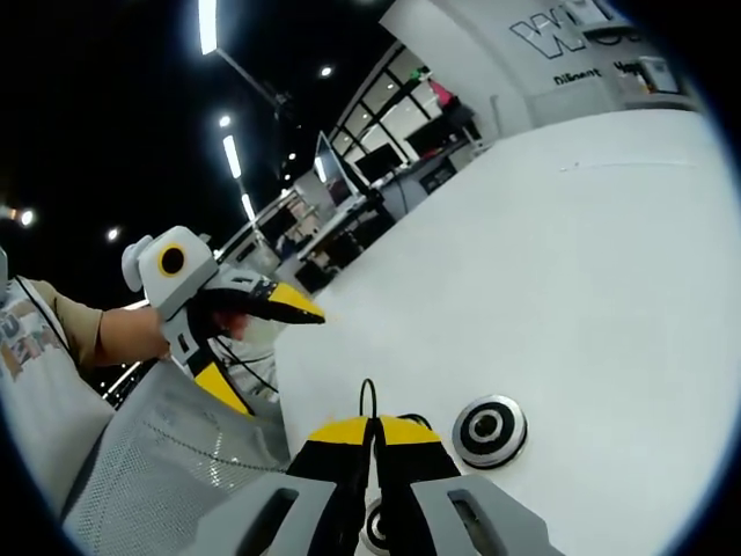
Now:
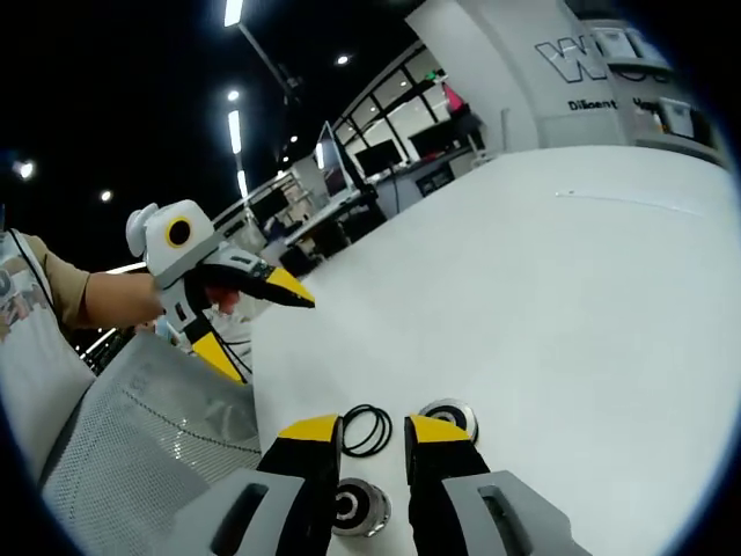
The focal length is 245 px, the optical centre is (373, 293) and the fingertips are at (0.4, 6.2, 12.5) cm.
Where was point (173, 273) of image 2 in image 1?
[173, 303]
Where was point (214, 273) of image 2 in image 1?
[219, 298]
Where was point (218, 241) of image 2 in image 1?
[217, 264]
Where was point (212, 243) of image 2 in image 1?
[211, 267]
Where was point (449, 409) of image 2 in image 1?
[495, 406]
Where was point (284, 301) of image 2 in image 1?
[291, 319]
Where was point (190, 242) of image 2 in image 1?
[186, 269]
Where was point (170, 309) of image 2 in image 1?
[174, 341]
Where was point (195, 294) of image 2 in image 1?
[199, 323]
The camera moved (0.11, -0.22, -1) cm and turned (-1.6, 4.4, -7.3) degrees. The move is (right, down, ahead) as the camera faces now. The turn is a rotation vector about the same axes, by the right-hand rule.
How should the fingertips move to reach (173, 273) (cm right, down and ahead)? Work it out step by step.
In image 1: (173, 303)
Lens distortion: too large to triangulate
Estimated depth ≈ 16.8 cm
Right of the camera ≈ -18.3 cm
Down from the camera ≈ -1.8 cm
Offset = (right, down, depth) - fingertips = (-18.3, -1.8, 16.8) - (0.4, 6.2, 12.5) = (-18.7, -8.0, 4.3) cm
Would the fingertips close on that exact spot? no
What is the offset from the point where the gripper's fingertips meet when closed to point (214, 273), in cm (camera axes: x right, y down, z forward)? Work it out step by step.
In image 1: (219, 298)
Lens distortion: too large to triangulate
Estimated depth ≈ 20.4 cm
Right of the camera ≈ -15.6 cm
Down from the camera ≈ -1.9 cm
Offset = (right, down, depth) - fingertips = (-15.6, -1.9, 20.4) - (0.4, 6.2, 12.5) = (-16.0, -8.1, 7.9) cm
Would the fingertips close on that exact spot? no
